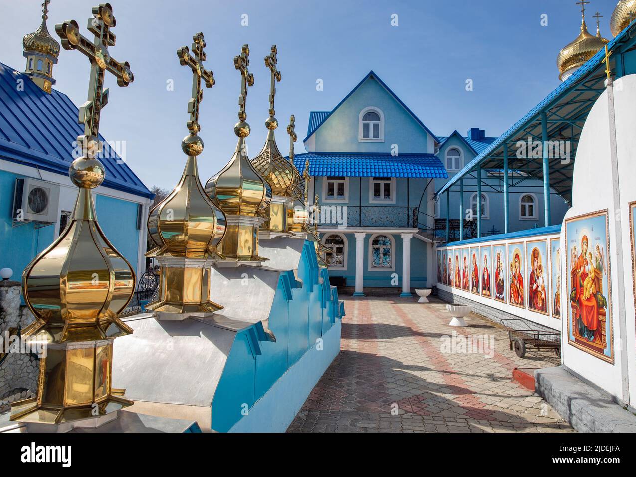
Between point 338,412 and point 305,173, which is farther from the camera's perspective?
point 305,173

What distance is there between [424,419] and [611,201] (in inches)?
129

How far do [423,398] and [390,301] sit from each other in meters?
12.2

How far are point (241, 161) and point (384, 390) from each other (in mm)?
3975

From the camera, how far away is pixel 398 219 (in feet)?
64.8

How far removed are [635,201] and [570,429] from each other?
8.37ft

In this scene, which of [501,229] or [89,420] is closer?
[89,420]

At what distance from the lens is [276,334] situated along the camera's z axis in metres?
3.46

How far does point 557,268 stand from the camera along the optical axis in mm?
7684

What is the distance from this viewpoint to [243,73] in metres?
3.78

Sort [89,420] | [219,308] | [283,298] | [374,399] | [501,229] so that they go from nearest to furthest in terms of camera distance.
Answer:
[89,420] → [219,308] → [283,298] → [374,399] → [501,229]

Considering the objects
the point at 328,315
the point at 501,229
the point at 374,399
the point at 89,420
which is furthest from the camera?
the point at 501,229

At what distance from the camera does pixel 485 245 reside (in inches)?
480

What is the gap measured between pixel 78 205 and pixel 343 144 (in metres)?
20.5

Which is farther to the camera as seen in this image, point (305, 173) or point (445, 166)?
point (445, 166)

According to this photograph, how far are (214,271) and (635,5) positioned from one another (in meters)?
12.7

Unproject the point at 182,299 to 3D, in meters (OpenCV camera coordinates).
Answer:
(-0.90, 0.40, 2.48)

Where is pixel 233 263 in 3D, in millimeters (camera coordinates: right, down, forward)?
(-816, 242, 3577)

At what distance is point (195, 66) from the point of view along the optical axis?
2.64 metres

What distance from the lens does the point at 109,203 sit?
9.46 m

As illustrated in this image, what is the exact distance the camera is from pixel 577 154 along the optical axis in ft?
16.4

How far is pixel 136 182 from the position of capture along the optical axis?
35.6 feet

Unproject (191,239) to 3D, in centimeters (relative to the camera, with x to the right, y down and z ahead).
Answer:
(-82, 0, 240)
